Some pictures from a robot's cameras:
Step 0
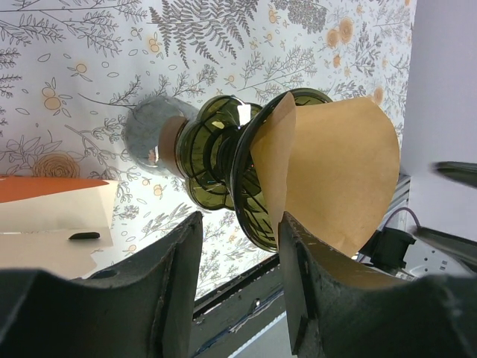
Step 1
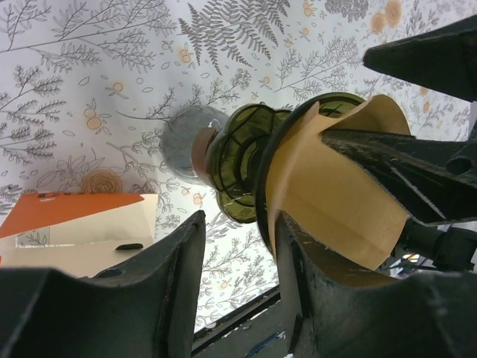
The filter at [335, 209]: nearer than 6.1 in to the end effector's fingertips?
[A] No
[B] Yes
[B]
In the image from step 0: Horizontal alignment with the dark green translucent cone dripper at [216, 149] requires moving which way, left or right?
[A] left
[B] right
[A]
